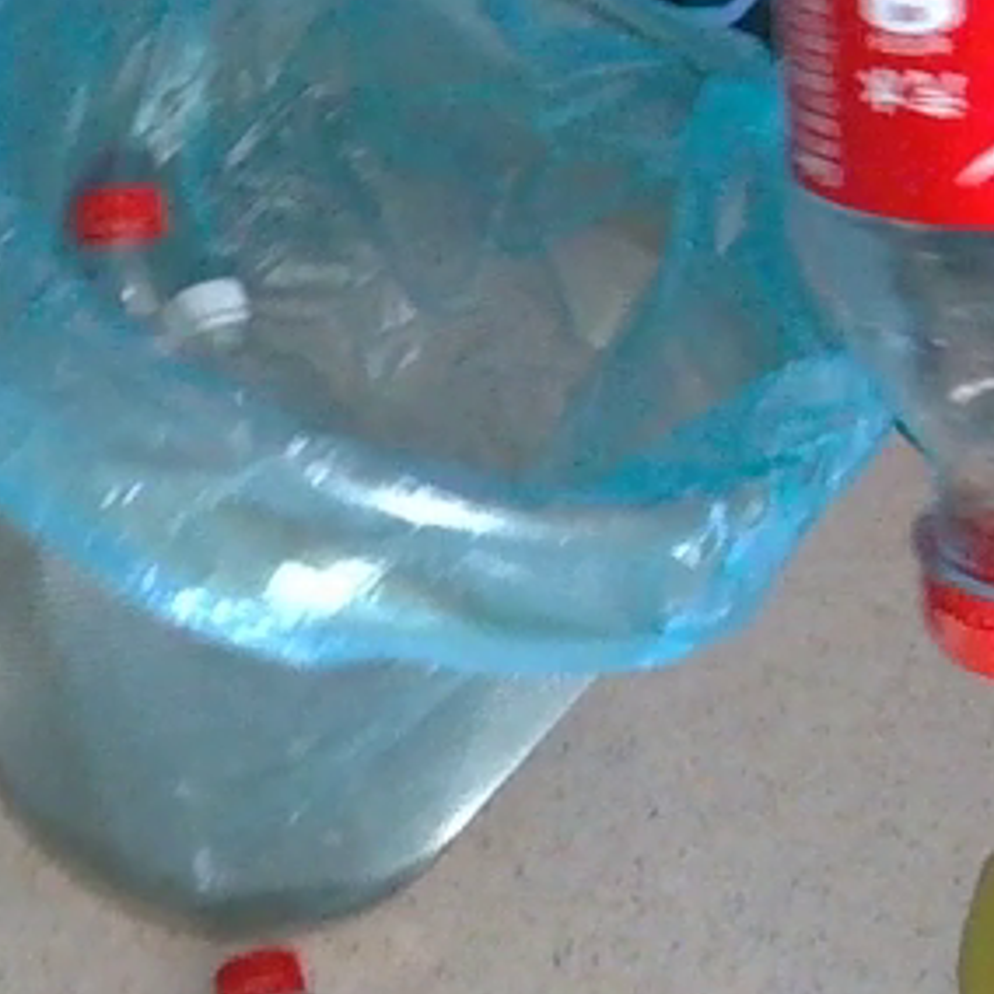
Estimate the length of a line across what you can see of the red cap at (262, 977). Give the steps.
Physical size ≈ 3.0 cm
Edge pixels: (214, 990), (302, 967)
Size in pixels = √((302 − 214)² + (990 − 967)²) = 91 px
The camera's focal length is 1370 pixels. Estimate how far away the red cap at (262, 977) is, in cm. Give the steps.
Depth = focal length × physical size ÷ size in pixels = 1370 × 3.0 ÷ 91 = 45.2 cm
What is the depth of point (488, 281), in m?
0.51
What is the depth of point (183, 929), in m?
0.49
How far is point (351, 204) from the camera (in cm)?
51.4
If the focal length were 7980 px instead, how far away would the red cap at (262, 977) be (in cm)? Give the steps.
Depth = focal length × physical size ÷ size in pixels = 7980 × 3.0 ÷ 91 = 263.1 cm
